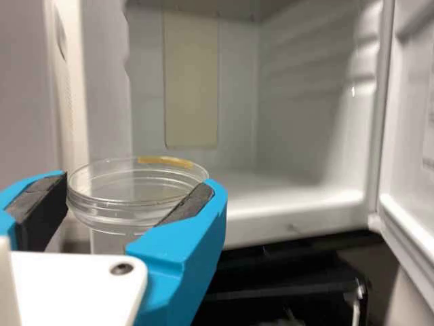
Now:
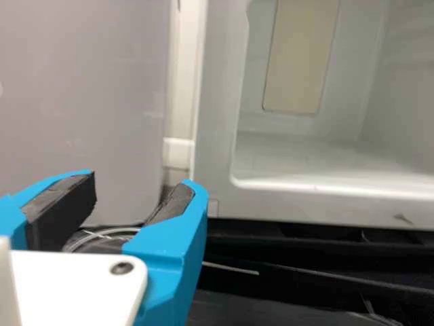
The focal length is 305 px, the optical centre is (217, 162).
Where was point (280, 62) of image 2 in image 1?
[176, 101]
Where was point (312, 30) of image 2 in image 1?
[200, 71]
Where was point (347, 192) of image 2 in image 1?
[244, 214]
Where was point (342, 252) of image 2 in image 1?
[248, 270]
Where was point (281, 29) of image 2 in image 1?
[172, 71]
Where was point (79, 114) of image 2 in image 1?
out of view
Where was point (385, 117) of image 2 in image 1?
[272, 142]
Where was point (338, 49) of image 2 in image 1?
[224, 86]
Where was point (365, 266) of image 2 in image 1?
[271, 278]
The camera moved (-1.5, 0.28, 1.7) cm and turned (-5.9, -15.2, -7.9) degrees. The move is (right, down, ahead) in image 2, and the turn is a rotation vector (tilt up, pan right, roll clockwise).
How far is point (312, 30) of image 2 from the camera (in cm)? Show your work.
In image 1: (200, 71)
Lens distortion: small
Corrected for the turn = (200, 71) rotated by (5.9, 15.2, 7.9) degrees = (299, 37)
Parallax in x = 299 - 312 = -13 px
Pixels from centre = 299 - 217 = 82 px
Depth = (focal length × move right - pixels from centre × move ahead) / parallax = (305 × (-1.5) - 82 × 1.7) / (-13) = (-457.5 - 139.4) / (-13) = -596.9 / (-13) = 45.9 cm
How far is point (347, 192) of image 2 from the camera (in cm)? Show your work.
In image 1: (244, 214)
Lens distortion: small
Corrected for the turn = (244, 214) rotated by (5.9, 15.2, 7.9) degrees = (323, 193)
Parallax in x = 323 - 347 = -24 px
Pixels from centre = 323 - 217 = 106 px
Depth = (focal length × move right - pixels from centre × move ahead) / parallax = (305 × (-1.5) - 106 × 1.7) / (-24) = (-457.5 - 180.2) / (-24) = -637.7 / (-24) = 26.6 cm
